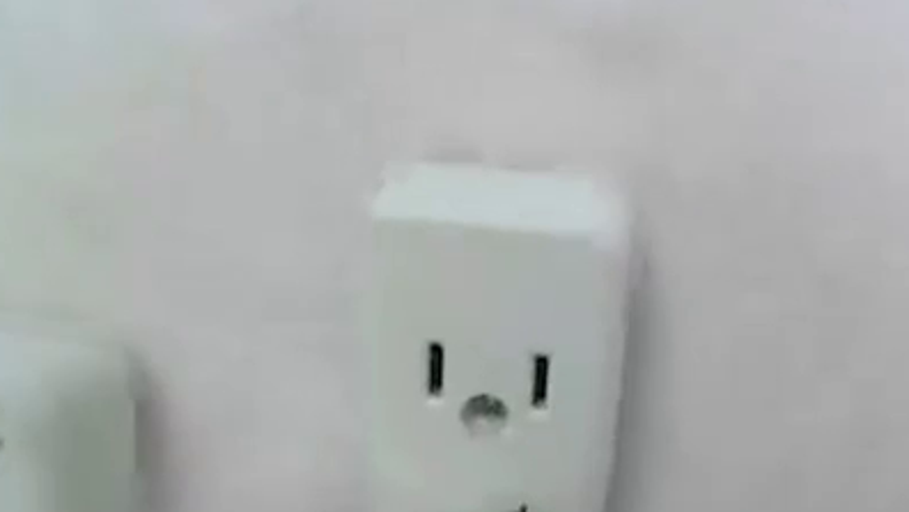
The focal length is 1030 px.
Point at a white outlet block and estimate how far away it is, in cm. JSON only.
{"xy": [496, 375], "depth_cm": 12.5}
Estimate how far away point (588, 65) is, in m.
0.13
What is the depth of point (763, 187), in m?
0.13
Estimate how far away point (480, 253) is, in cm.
12.0
